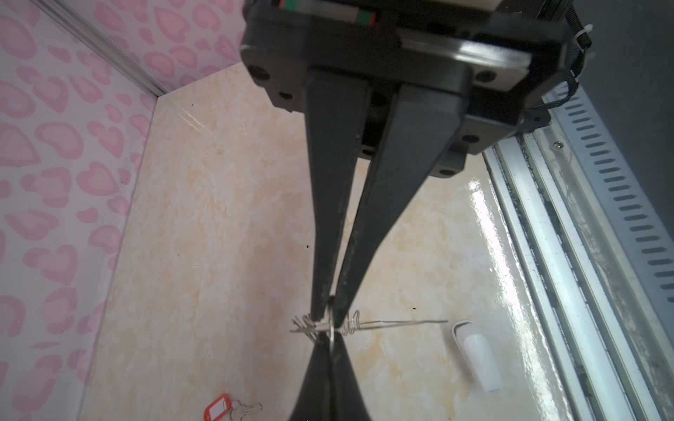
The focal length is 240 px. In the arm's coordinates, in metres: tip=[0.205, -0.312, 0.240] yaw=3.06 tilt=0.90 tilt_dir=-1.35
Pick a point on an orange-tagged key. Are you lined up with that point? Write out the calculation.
Orange-tagged key: at (218, 408)
Where the gripper would land if lowered vertically: (388, 321)
Gap right in the image ≈ -0.244 m
Gap up in the image ≈ -0.107 m
Image right, in the arm's axes = (cos(yaw), sin(yaw)) = (cos(3.06), sin(3.06)) = (-0.997, 0.082)
Image up, in the arm's axes = (-sin(yaw), cos(yaw)) = (-0.082, -0.997)
Move = gap right · image right + gap up · image up = -0.244 · (-0.997, 0.082) + (-0.107) · (-0.082, -0.997) = (0.252, 0.087) m
Target = tip + move = (0.205, -0.312) + (0.252, 0.087) = (0.457, -0.225) m
Distance to move = √(0.252² + 0.087²) = 0.267 m
Lined up (within 0.02 m)? 0.267 ≥ 0.02, so no
